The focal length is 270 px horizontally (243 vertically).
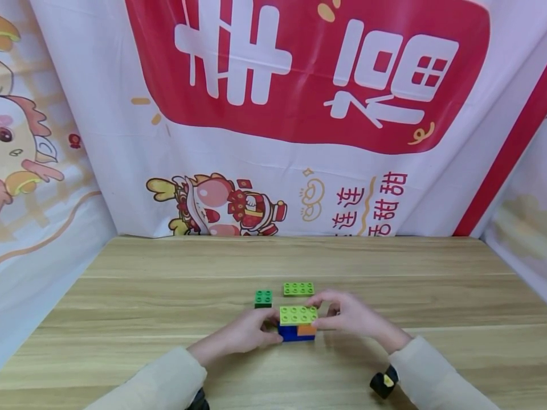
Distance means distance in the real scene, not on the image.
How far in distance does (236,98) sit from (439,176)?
51.6cm

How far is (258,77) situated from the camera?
20.51 inches

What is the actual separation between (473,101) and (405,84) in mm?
167

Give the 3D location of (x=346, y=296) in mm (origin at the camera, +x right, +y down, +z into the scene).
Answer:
(117, 163, 429)

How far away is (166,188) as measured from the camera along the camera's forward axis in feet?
2.325

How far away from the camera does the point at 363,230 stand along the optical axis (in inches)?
29.60

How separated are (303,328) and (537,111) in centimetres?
71.2

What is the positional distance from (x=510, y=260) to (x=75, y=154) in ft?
3.516

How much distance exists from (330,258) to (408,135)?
371mm

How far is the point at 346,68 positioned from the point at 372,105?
9.5 cm

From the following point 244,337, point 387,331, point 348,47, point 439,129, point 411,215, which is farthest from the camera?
point 411,215

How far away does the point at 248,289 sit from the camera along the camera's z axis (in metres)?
0.596

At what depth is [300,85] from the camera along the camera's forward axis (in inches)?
21.05

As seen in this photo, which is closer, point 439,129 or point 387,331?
point 387,331

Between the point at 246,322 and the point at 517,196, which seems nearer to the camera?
the point at 246,322

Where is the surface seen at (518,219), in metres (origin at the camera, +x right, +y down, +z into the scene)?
(0.622, 0.041, 0.632)

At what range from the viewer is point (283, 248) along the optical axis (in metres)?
0.711

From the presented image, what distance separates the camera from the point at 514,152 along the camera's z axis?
1.975 ft

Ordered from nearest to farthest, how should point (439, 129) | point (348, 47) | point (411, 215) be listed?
point (348, 47), point (439, 129), point (411, 215)

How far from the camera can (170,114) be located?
1.905 ft

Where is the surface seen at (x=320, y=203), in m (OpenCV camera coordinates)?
(0.122, -0.005, 0.704)

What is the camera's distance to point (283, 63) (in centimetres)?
50.5

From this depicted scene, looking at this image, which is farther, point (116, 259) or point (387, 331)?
point (116, 259)
